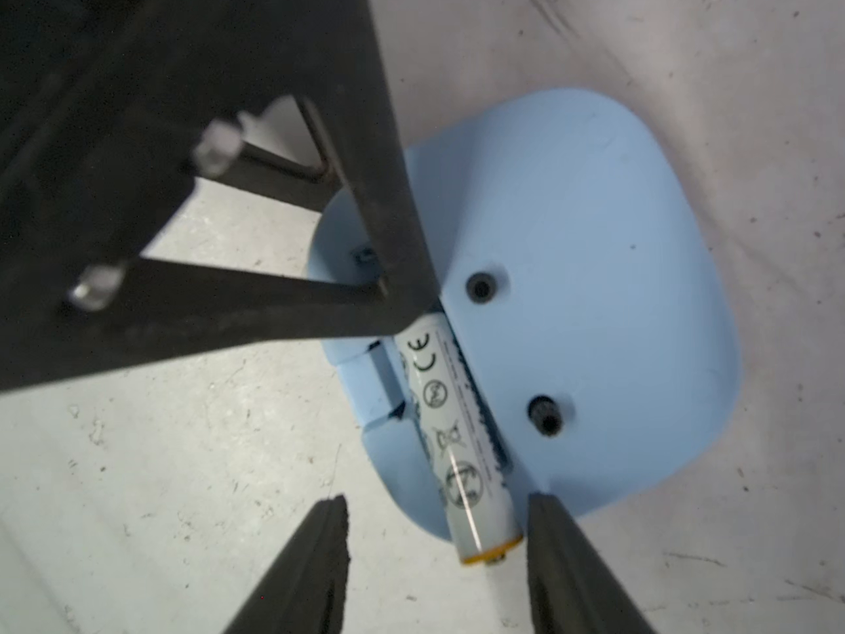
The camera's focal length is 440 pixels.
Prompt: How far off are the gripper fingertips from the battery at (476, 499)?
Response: About 0.5 inches.

